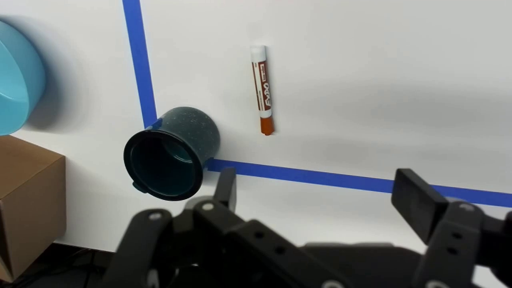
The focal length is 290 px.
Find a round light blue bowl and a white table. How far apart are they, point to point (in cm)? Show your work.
Round light blue bowl: pixel (34, 76), depth ≈ 39.7 cm
White table: pixel (360, 80), depth ≈ 36.0 cm
Gap across the image ≈ 42.8 cm
Depth gap = 39.7 - 36.0 = 3.7 cm
Distance = √(gap across the image² + depth gap²) = √(42.8² + 3.7²) = 43.0 cm
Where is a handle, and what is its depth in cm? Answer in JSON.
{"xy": [139, 187], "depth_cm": 38.7}
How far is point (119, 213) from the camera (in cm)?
55.8
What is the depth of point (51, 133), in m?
0.490
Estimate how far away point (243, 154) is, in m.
0.447
